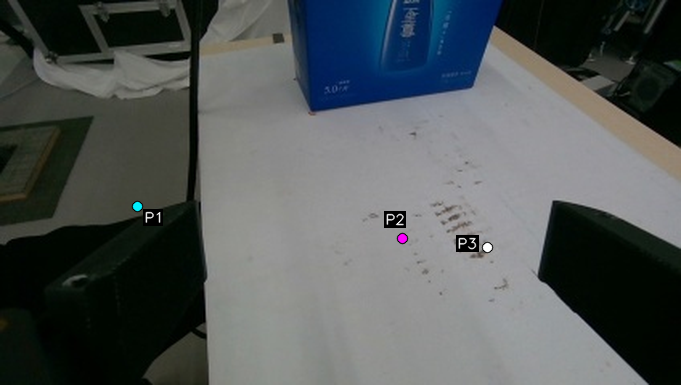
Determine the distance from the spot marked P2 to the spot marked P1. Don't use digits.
one hundred sixteen centimetres
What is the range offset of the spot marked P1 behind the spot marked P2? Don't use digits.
eighty-eight centimetres
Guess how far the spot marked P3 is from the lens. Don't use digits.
thirty-two centimetres
